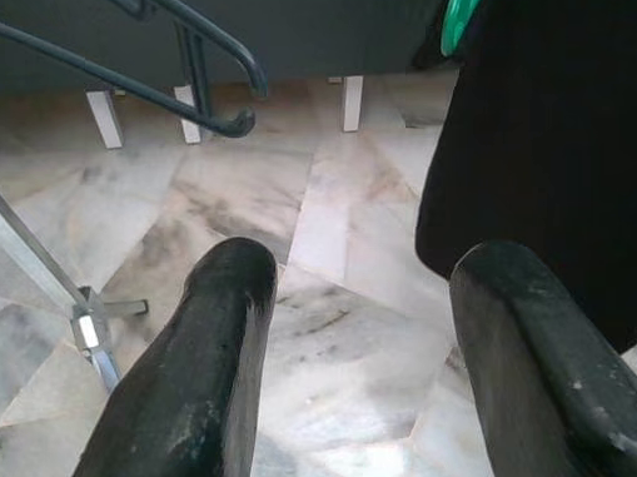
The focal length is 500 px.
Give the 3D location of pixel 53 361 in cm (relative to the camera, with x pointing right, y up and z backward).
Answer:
(-46.0, -21.4, -87.5)

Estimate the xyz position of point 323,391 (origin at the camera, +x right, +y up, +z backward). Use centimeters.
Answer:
(0.9, -25.8, -84.4)

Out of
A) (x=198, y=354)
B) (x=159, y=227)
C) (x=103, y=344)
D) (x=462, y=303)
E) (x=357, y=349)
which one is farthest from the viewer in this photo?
(x=159, y=227)

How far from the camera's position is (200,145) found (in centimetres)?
128.8

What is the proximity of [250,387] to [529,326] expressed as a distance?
0.04 m

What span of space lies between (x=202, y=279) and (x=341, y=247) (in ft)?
3.22

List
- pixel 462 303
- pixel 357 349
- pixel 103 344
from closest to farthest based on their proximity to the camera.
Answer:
pixel 462 303 → pixel 103 344 → pixel 357 349

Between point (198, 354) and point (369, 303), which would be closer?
point (198, 354)

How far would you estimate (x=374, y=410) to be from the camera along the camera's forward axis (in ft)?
2.71

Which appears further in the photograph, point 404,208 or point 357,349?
point 404,208

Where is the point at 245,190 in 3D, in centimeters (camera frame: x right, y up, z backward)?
(-16.7, 10.8, -117.8)

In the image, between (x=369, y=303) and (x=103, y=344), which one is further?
(x=369, y=303)

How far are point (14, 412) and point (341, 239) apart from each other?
2.170 feet

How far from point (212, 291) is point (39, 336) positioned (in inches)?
38.36

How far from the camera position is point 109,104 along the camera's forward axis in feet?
3.82

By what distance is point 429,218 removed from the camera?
794 mm

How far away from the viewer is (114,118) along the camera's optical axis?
119.5 centimetres

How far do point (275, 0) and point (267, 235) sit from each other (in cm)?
45.8

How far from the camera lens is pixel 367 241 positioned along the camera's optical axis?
107.4cm

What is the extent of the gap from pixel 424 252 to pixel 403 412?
267 mm

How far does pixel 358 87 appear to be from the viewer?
1.24 meters

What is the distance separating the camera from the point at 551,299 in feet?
0.25

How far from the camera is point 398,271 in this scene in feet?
3.35
